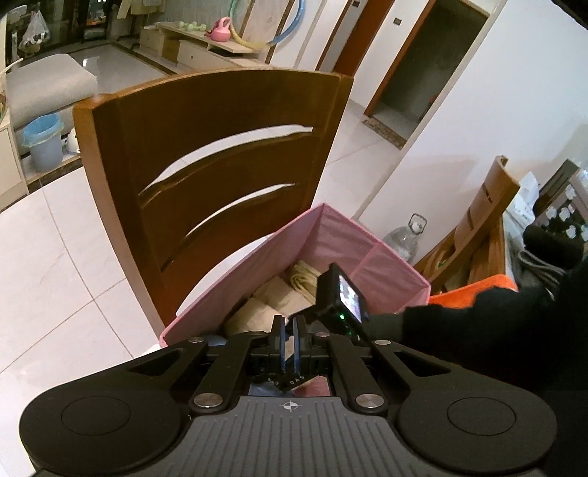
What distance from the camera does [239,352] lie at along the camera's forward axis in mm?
83

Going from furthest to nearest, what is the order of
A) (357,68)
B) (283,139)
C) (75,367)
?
(357,68)
(75,367)
(283,139)

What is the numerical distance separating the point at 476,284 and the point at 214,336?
539mm

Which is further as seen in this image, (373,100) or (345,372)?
(373,100)

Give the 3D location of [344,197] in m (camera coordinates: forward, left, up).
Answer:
(1.727, -0.349, 0.374)

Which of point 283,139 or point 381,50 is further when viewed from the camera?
point 381,50

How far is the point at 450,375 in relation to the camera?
63 mm

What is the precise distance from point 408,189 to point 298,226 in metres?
0.947

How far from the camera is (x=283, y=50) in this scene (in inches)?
76.99

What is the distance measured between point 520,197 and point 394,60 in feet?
8.865

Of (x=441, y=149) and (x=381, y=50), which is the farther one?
(x=381, y=50)

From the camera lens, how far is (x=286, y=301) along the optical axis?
0.585 meters

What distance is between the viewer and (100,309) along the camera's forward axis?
823 mm

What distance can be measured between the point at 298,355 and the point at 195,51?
3004mm

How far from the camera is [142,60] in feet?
7.414

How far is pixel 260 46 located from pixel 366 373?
274.4 centimetres

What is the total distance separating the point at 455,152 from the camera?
0.981 meters

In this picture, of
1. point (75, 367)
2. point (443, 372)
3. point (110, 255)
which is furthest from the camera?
point (110, 255)

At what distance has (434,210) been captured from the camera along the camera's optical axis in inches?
46.31

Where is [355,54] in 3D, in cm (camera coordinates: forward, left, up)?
(260.4, -79.3, 243.8)

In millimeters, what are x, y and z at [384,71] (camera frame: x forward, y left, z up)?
(2580, -1109, 2177)

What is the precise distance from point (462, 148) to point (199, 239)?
113.1cm

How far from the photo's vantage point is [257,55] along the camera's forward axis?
2.078 meters
